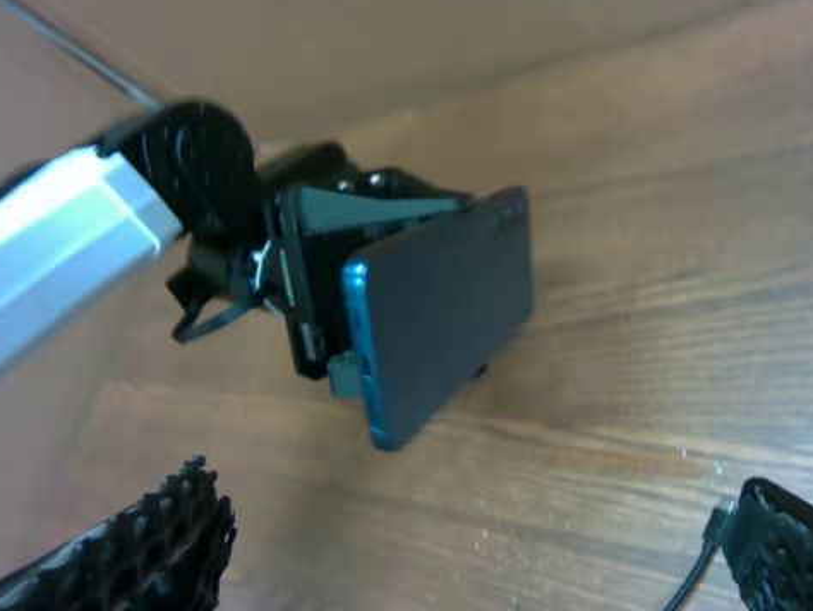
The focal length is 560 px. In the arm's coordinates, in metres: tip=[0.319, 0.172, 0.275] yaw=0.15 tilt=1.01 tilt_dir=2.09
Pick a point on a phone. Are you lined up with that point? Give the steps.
Phone: pixel (438, 282)
Going straight down, the gripper lands at: (744, 566)
Gap right in the picture ≈ -0.071 m
Gap up in the picture ≈ 0.103 m
Picture right, in the arm's axes = (cos(yaw), sin(yaw)) = (cos(0.15), sin(0.15)) = (0.989, 0.149)
Picture up, in the arm's axes = (-sin(yaw), cos(yaw)) = (-0.149, 0.989)
Move = gap right × picture right + gap up × picture up = -0.071 × (0.989, 0.149) + 0.103 × (-0.149, 0.989) = (-0.086, 0.091) m
Goal = tip + move = (0.319, 0.172) + (-0.086, 0.091) = (0.233, 0.263) m
Length of the move = √((-0.086)² + 0.091²) = 0.125 m
Lined up (within 0.02 m)? 0.125 ≥ 0.02, so no
